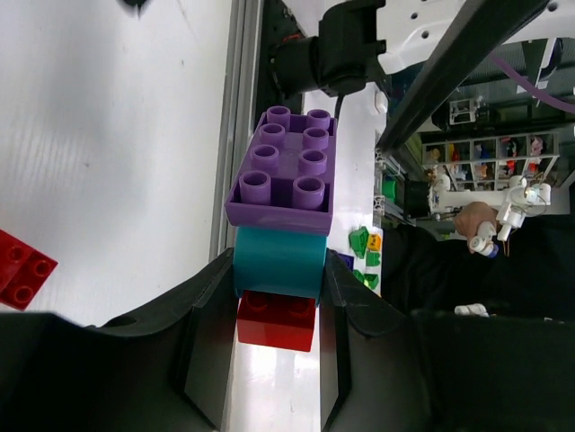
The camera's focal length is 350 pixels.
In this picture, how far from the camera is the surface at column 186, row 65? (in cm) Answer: Approx. 33.5 cm.
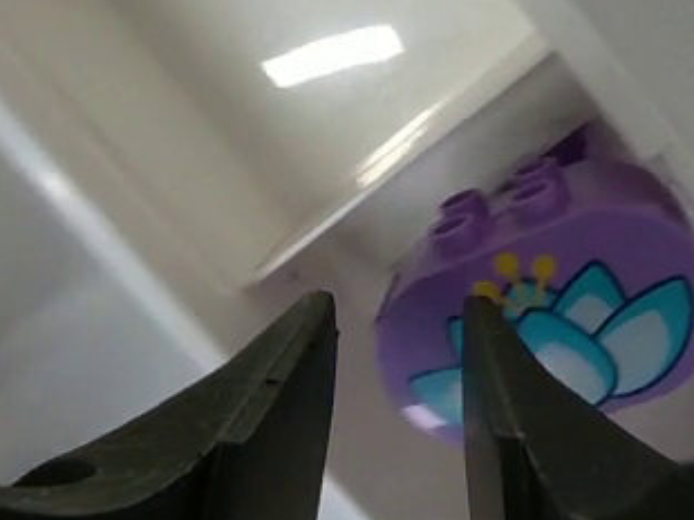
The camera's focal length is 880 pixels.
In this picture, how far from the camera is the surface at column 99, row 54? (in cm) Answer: Approx. 20.0 cm.
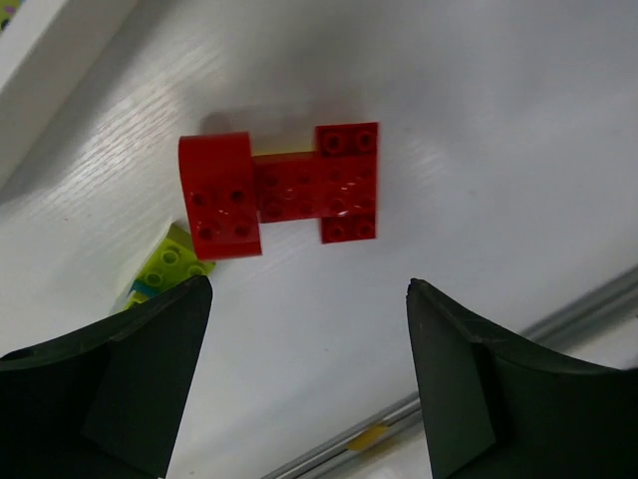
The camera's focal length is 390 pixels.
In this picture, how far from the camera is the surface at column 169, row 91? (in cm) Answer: Approx. 19.5 cm.
